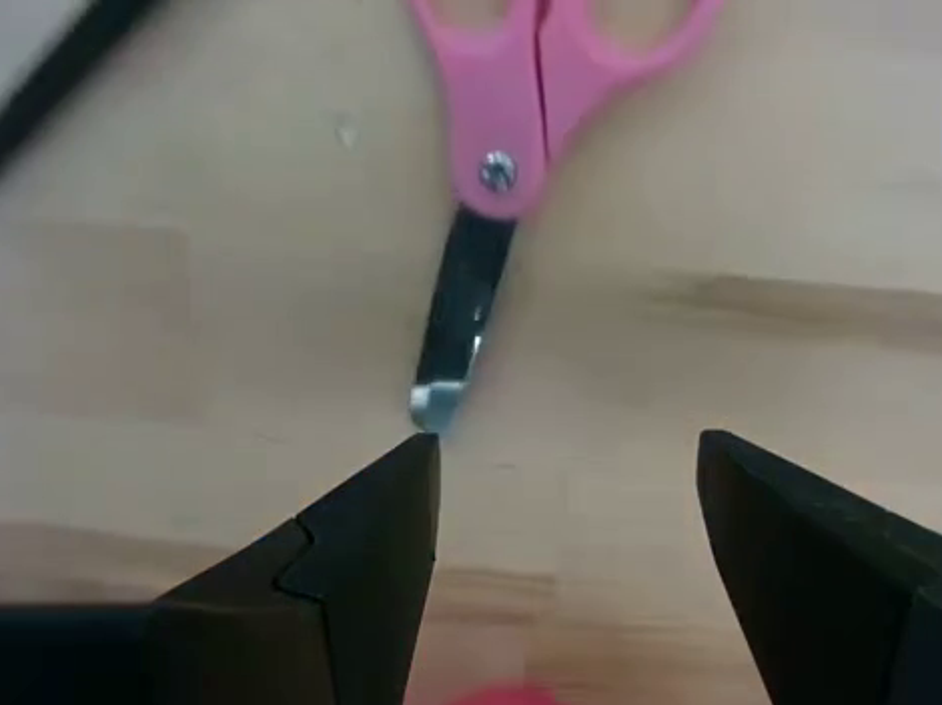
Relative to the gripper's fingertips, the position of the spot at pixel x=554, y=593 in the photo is lower.
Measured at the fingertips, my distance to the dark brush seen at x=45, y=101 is 12 centimetres.
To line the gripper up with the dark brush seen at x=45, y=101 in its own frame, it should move 10 centimetres to the left and 6 centimetres up.
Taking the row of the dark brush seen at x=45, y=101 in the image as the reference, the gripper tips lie below it.
